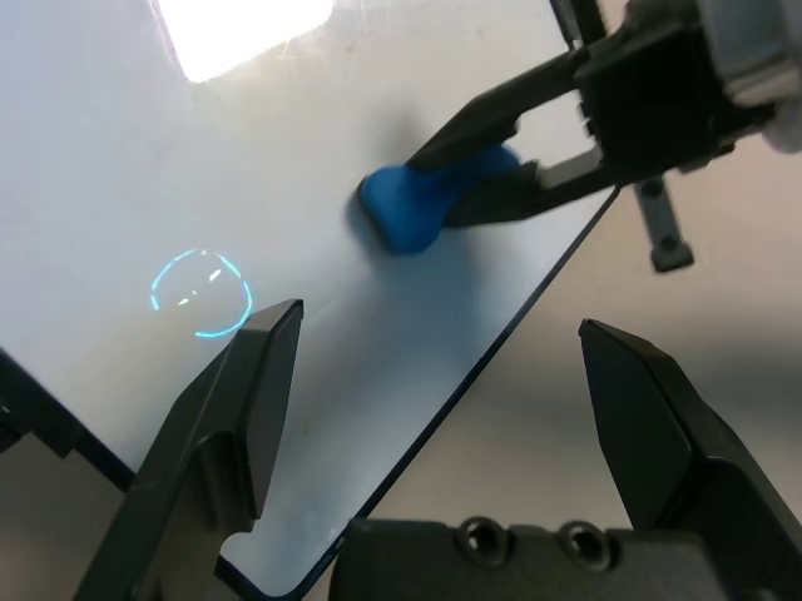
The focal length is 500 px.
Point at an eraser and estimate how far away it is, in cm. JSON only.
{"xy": [409, 213], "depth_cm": 21.6}
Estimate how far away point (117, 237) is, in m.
0.15
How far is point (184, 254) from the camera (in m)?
0.17
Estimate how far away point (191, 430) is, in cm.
7.7
